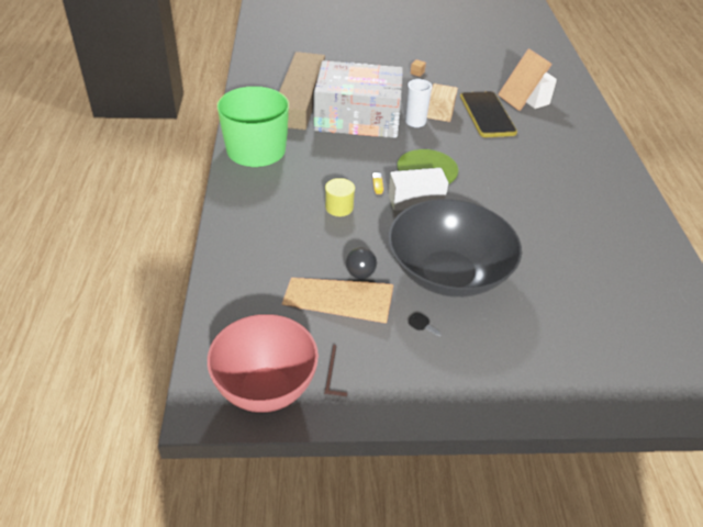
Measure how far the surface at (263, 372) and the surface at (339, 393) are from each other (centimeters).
~9.5 centimetres.
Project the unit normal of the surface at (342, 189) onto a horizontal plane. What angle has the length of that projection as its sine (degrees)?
~0°.
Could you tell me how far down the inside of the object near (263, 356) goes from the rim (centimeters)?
~5.9 centimetres.
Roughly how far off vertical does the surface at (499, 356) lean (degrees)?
~90°.
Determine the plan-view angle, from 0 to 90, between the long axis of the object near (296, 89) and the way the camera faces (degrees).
~5°.
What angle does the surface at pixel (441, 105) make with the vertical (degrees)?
~0°.
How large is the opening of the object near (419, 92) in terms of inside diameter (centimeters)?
~3.6 centimetres.
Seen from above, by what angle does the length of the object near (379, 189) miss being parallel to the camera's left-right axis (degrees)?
~87°.
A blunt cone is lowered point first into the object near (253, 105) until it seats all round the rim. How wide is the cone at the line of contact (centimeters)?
~11.0 centimetres.
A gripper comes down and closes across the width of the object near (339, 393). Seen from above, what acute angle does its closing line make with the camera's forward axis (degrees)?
~83°.
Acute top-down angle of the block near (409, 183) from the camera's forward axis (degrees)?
~77°.
